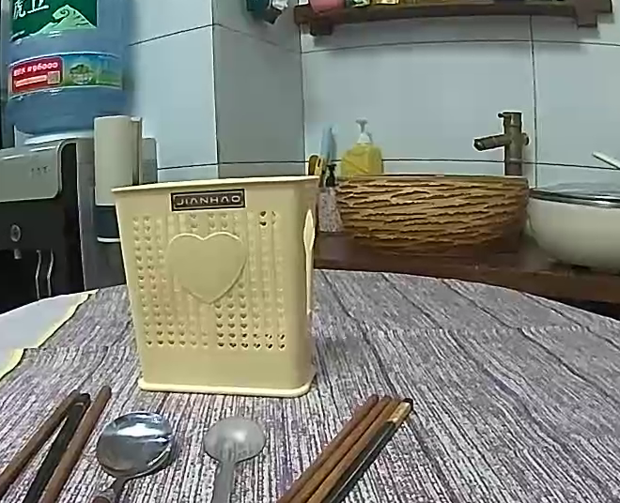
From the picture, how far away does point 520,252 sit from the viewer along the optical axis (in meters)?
1.037

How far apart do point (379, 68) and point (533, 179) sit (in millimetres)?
464

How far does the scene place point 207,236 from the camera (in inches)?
15.52

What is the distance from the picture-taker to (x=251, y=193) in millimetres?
385

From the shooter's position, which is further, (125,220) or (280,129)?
(280,129)

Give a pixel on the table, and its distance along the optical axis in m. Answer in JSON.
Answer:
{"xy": [481, 404], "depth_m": 0.381}

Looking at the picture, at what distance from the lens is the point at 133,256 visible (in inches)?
15.98

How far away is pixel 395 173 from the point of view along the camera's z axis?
1424 millimetres

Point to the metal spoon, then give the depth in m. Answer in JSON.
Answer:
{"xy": [224, 480], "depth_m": 0.290}

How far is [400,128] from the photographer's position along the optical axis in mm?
1402

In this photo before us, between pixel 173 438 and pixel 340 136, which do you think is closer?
pixel 173 438

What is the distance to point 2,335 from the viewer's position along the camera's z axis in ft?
1.892

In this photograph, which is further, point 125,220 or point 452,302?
point 452,302

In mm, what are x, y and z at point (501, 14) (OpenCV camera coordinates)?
(444, -575, 1238)

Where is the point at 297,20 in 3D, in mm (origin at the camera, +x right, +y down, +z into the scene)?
(-30, -610, 1432)

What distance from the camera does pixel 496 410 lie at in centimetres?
36.8

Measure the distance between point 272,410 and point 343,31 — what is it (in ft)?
4.130

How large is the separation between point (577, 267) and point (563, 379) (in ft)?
1.729

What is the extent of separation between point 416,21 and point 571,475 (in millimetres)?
1284

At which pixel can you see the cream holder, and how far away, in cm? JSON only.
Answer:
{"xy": [219, 301], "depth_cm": 40.3}
